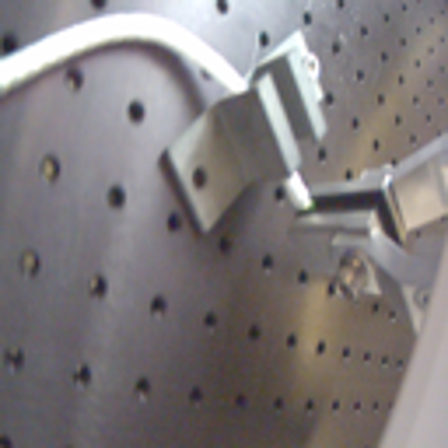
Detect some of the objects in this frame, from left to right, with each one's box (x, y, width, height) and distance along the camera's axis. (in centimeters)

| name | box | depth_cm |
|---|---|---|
| white cable | [0, 14, 248, 84] | 12.3 |
| metal bracket | [164, 35, 162, 196] | 14.2 |

